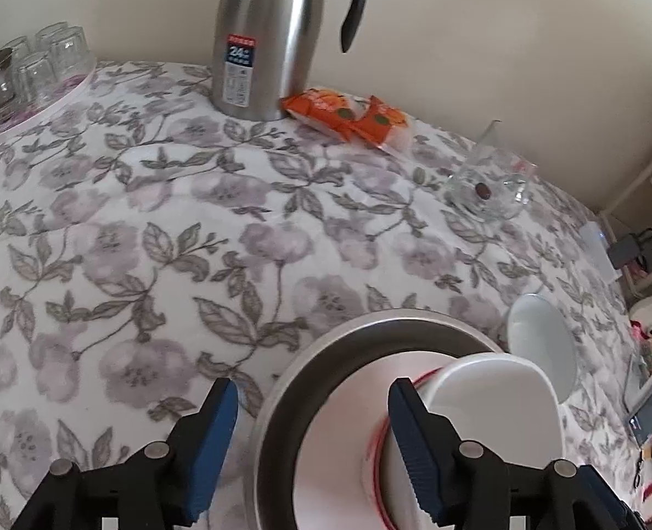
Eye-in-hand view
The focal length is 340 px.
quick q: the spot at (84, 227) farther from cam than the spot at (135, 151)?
no
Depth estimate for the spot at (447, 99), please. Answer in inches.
~19.5 inches
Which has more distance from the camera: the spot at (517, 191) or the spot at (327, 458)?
the spot at (517, 191)
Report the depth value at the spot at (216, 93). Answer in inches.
~14.9 inches
